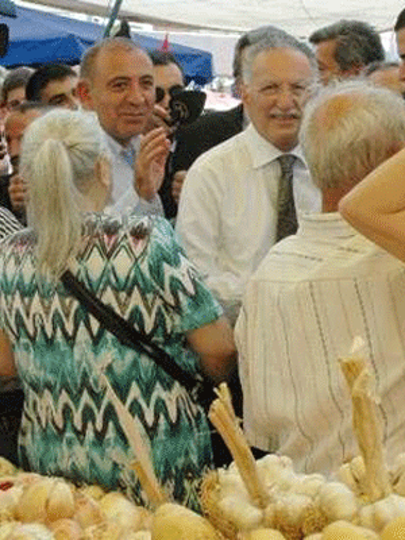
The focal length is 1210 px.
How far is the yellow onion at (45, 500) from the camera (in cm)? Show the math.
Endpoints: (17, 503), (75, 503)
True span: about 9.8 cm
Span in pixels = 75 - 17 = 58 px
Depth = focal length * true span / span in pixels = 1210 * 9.8 / 58 = 204.4 cm
